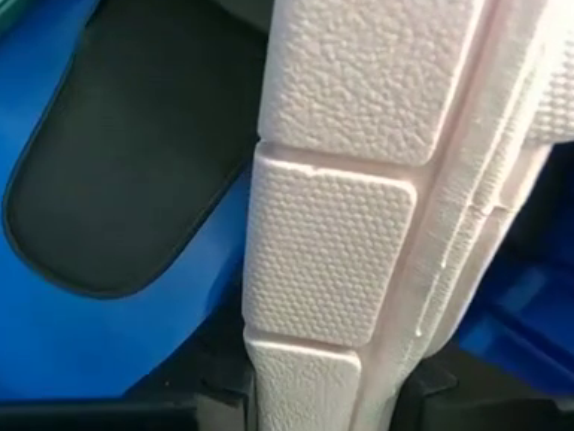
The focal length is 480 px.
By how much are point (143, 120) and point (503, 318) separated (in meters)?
0.183

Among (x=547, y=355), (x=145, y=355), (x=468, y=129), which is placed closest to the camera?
(x=468, y=129)

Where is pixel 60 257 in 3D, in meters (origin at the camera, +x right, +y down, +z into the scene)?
(-0.100, 0.018, 0.209)

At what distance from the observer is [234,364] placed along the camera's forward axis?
65 millimetres

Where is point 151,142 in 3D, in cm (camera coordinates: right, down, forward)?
(-5.9, -3.2, 20.9)

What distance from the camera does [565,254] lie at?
21.7 cm

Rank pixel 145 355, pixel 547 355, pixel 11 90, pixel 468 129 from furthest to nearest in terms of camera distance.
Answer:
pixel 145 355
pixel 11 90
pixel 547 355
pixel 468 129

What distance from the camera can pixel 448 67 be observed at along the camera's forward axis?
0.053 m

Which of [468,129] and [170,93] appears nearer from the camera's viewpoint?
[468,129]

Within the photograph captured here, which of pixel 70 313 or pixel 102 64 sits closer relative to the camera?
pixel 102 64

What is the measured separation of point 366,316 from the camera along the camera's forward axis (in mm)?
67

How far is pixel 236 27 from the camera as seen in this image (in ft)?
0.672

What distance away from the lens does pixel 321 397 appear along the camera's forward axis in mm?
74

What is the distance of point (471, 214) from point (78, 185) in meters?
0.186

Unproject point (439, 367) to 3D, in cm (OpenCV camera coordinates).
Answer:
(2.0, 2.1, 6.6)

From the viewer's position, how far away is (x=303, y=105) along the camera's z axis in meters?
0.057

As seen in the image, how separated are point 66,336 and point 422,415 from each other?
231 mm

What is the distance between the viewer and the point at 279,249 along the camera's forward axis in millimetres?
65

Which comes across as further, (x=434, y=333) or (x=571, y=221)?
(x=571, y=221)

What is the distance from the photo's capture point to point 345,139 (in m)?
0.058

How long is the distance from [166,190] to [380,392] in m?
0.160

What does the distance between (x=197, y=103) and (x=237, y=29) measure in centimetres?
3.6
